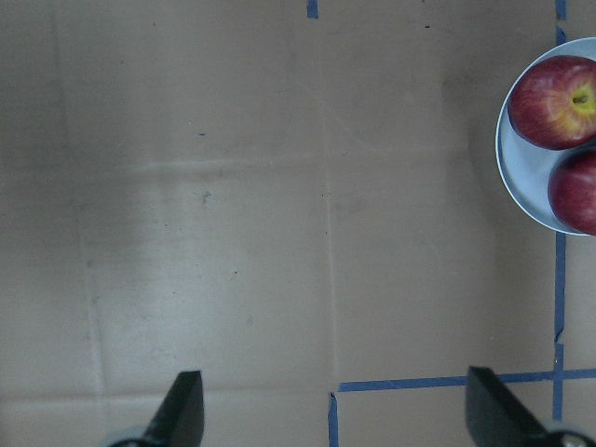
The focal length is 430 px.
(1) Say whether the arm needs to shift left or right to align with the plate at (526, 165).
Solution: Right
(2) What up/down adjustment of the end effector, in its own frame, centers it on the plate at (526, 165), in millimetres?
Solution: Up: 85 millimetres
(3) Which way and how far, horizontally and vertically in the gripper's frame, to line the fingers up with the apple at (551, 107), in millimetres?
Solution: Right: 192 millimetres; up: 130 millimetres
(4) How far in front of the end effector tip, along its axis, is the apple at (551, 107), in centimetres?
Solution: 20.6 centimetres
